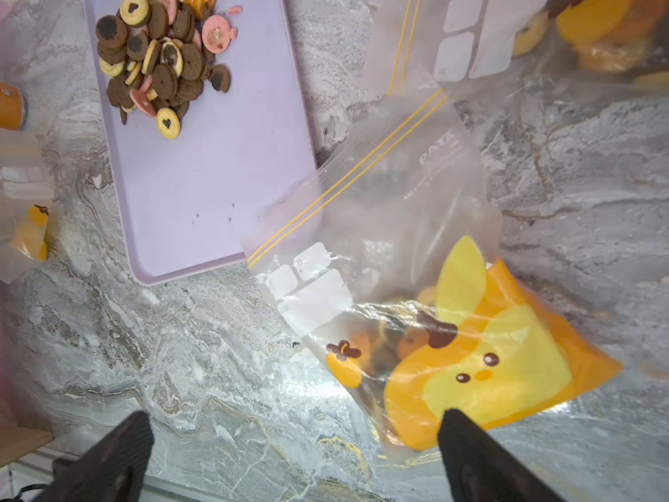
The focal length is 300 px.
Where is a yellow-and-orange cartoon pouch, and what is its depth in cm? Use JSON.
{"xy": [494, 358], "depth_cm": 16.6}
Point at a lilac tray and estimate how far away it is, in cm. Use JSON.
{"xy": [195, 184], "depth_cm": 33.2}
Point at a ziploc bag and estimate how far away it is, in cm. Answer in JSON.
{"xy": [374, 263], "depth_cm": 20.7}
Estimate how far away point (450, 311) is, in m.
0.176
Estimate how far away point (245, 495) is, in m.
0.329
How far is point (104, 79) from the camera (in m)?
0.395
